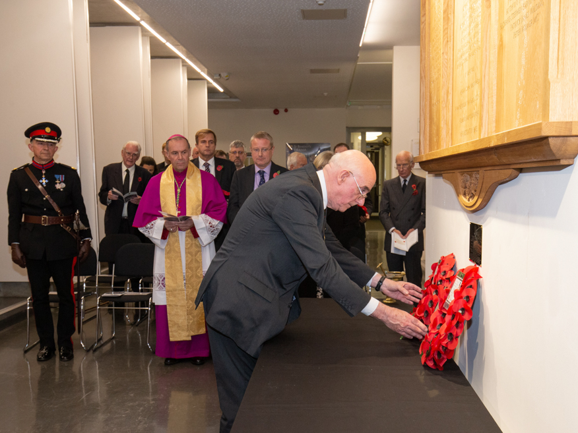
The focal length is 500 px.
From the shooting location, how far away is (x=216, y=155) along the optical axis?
745cm

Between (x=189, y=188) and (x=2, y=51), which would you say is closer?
(x=189, y=188)

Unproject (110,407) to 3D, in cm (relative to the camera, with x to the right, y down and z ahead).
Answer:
(-113, 121, 313)

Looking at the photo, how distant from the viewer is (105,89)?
690 cm

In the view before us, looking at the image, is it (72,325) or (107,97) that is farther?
(107,97)

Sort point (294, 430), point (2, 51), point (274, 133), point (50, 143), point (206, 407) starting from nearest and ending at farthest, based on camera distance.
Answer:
1. point (294, 430)
2. point (206, 407)
3. point (50, 143)
4. point (2, 51)
5. point (274, 133)

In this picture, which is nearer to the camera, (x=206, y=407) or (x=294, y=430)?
(x=294, y=430)

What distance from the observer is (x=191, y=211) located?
3923 mm

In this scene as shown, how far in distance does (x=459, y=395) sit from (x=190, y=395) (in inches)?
89.5

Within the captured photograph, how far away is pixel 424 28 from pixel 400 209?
3.24 meters

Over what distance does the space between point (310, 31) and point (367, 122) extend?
29.9 ft

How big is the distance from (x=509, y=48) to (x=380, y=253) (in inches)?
339

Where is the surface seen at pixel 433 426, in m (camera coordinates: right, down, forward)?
(0.37, 0.55, 1.30)

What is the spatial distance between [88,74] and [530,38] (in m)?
5.00

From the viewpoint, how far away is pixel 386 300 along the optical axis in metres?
2.63

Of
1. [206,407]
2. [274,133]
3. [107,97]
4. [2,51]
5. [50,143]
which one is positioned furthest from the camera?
[274,133]

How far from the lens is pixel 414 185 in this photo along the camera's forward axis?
540 cm

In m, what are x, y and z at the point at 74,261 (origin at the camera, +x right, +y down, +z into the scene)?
(-1.83, 0.39, 4.23)

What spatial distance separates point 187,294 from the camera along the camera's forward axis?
3.91 metres

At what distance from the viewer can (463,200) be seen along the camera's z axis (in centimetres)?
174

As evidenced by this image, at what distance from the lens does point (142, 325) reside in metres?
5.06

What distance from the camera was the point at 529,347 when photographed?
4.14 feet

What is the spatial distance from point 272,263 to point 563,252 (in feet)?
3.92
